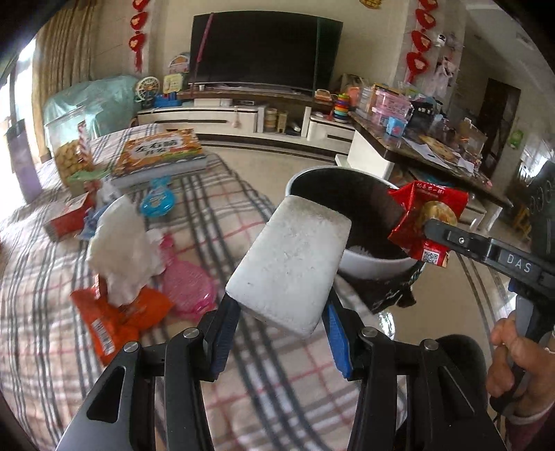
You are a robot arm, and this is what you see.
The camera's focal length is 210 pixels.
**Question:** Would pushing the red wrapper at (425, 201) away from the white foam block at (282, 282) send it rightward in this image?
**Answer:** Yes.

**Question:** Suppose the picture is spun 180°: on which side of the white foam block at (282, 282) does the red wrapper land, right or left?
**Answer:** Left.

